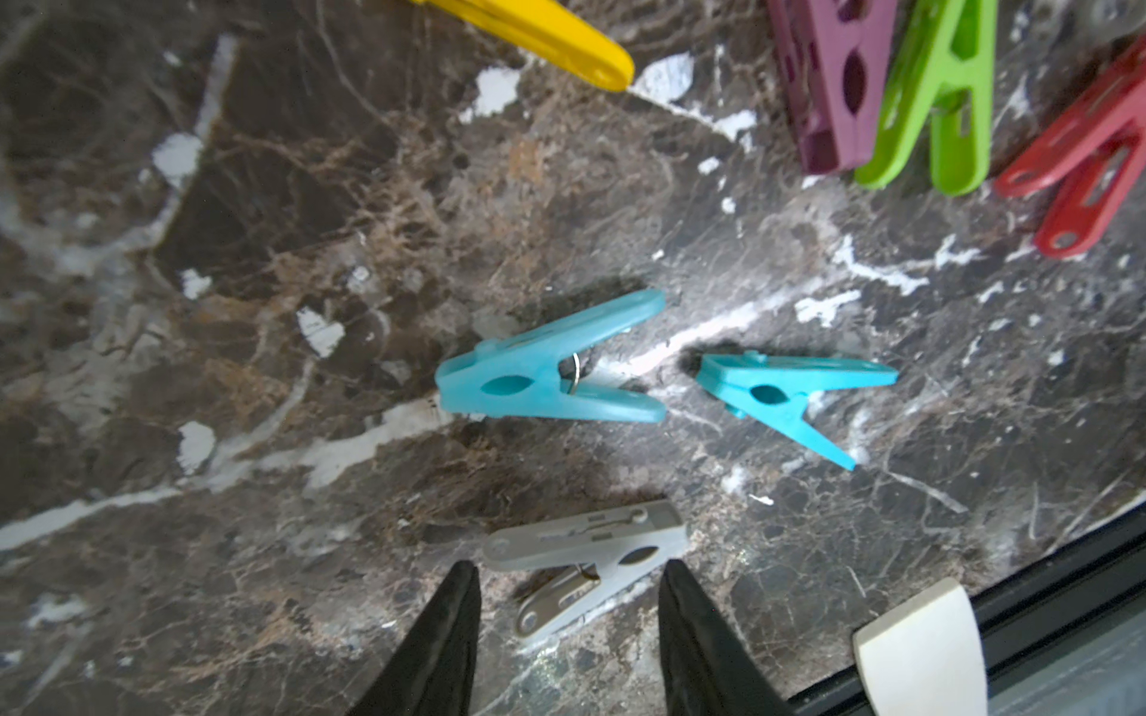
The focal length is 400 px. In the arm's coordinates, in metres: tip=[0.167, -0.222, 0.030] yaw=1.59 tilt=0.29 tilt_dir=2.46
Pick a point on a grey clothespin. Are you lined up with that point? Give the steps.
Grey clothespin: at (585, 562)
Spot straight below the gripper: (560, 553)
Gap right in the picture ≈ 0.007 m
Gap up in the picture ≈ -0.003 m
Picture right, in the arm's axes = (cos(yaw), sin(yaw)) = (cos(1.59), sin(1.59)) = (-0.019, 1.000)
Picture up, in the arm's axes = (-sin(yaw), cos(yaw)) = (-1.000, -0.019)
Move = gap right × picture right + gap up × picture up = 0.007 × (-0.019, 1.000) + (-0.003) × (-1.000, -0.019) = (0.003, 0.007) m
Target = tip + move = (0.167, -0.222) + (0.003, 0.007) = (0.170, -0.215) m
Length of the move = √(0.003² + 0.007²) = 0.008 m
Lined up (within 0.02 m)? 0.008 < 0.02, so yes
